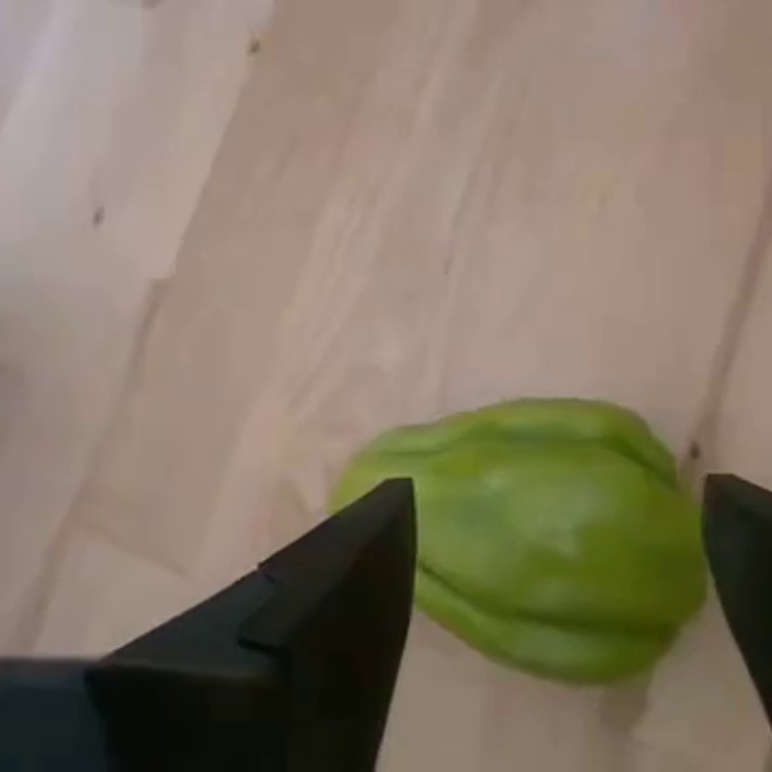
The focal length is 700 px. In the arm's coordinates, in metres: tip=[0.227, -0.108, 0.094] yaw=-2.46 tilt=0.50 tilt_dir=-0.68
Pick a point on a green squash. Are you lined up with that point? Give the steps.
Green squash: at (562, 571)
Going straight down, the gripper lands at: (560, 506)
Gap right in the image ≈ 0.000 m
Gap up in the image ≈ -0.014 m
Image right, in the arm's axes = (cos(yaw), sin(yaw)) = (cos(-2.46), sin(-2.46)) = (-0.777, -0.630)
Image up, in the arm's axes = (-sin(yaw), cos(yaw)) = (0.630, -0.777)
Move = gap right × image right + gap up × image up = 0.000 × (-0.777, -0.630) + (-0.014) × (0.630, -0.777) = (-0.009, 0.011) m
New position = tip + move = (0.227, -0.108) + (-0.009, 0.011) = (0.218, -0.097) m
Distance to move = √((-0.009)² + 0.011²) = 0.014 m
Lined up (within 0.02 m)? 0.014 < 0.02, so yes
